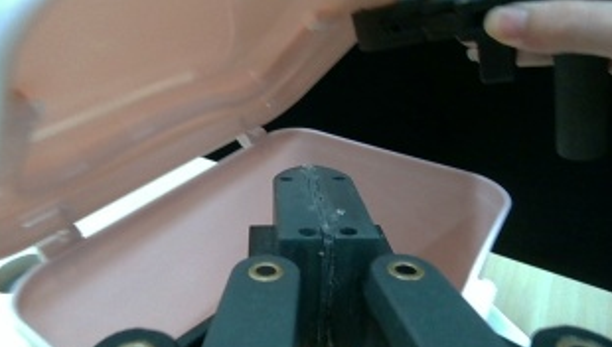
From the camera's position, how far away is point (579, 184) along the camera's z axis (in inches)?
27.39

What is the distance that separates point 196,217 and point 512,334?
0.171 meters

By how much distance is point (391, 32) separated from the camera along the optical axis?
9.74 inches

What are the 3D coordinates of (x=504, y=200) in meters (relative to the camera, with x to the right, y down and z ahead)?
(0.111, 0.015, 0.249)

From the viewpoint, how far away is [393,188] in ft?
0.979

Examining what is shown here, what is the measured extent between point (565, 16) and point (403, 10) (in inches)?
3.12

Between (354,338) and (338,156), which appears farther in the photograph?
(338,156)

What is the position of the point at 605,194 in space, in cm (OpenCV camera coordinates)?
(45.2, 3.1, 68.2)

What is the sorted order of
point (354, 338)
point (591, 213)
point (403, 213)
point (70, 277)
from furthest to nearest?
1. point (591, 213)
2. point (403, 213)
3. point (70, 277)
4. point (354, 338)

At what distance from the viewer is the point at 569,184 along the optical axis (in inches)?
27.63

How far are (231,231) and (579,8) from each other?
0.712ft

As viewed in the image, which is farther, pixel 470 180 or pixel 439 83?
pixel 439 83

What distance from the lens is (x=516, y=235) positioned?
778 mm

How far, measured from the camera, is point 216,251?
10.77 inches

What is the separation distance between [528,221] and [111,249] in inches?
28.64

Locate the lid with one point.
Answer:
(153, 62)

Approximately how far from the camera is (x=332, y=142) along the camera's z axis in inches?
12.32

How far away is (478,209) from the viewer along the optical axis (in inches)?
10.39
